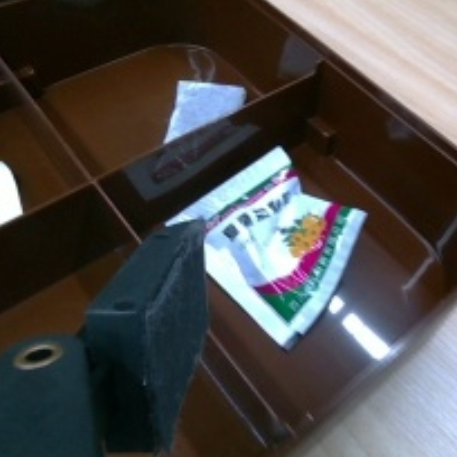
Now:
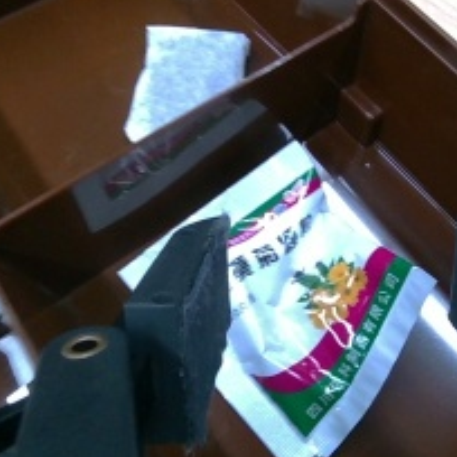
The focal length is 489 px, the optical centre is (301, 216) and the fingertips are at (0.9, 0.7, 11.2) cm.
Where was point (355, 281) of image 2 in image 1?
[318, 225]
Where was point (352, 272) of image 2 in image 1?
[316, 220]
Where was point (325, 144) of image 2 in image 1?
[298, 155]
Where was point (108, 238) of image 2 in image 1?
[156, 205]
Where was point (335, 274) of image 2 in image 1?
[306, 222]
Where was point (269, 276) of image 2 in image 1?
[264, 228]
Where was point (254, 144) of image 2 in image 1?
[251, 149]
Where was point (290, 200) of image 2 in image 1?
[276, 182]
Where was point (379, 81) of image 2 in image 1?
[333, 114]
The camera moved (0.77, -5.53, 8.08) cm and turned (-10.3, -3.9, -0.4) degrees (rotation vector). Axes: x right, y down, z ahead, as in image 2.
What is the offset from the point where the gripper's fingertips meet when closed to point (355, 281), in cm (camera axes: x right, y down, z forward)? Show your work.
Match in image 1: (318, 225)
Lens distortion: small
Corrected for the turn = (318, 225) rotated by (10.3, 3.9, 0.4) degrees = (352, 136)
Shift in y = 136 - 281 = -145 px
Pixels from centre = 136 - 216 = -80 px
Depth = (focal length × move down - pixels from centre × move ahead) / shift = (489 × (-5.53) - (-80) × 8.08) / (-145) = (-2704.17 - (-646.4)) / (-145) = -2057.77 / (-145) = 14.2 cm
Right of the camera = (x - centre x) × depth / focal length = (355 - 301) × 14.2 / 489 = 1.6 cm
Down from the camera = (y - centre y) × depth / focal length = (281 - 216) × 14.2 / 489 = 1.9 cm
Offset = (right, down, depth) - fingertips = (1.6, 1.9, 14.2) - (0.9, 0.7, 11.2) = (0.7, 1.2, 3.0) cm
Between the fingers? no
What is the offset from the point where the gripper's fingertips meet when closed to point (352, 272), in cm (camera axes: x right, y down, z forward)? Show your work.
Match in image 1: (316, 220)
Lens distortion: small
Corrected for the turn = (316, 220) rotated by (10.3, 3.9, 0.4) degrees = (350, 131)
Shift in y = 131 - 272 = -141 px
Pixels from centre = 131 - 216 = -85 px
Depth = (focal length × move down - pixels from centre × move ahead) / shift = (489 × (-5.53) - (-85) × 8.08) / (-141) = (-2704.17 - (-686.8)) / (-141) = -2017.37 / (-141) = 14.3 cm
Right of the camera = (x - centre x) × depth / focal length = (352 - 301) × 14.3 / 489 = 1.5 cm
Down from the camera = (y - centre y) × depth / focal length = (272 - 216) × 14.3 / 489 = 1.6 cm
Offset = (right, down, depth) - fingertips = (1.5, 1.6, 14.3) - (0.9, 0.7, 11.2) = (0.6, 0.9, 3.1) cm
Between the fingers? no
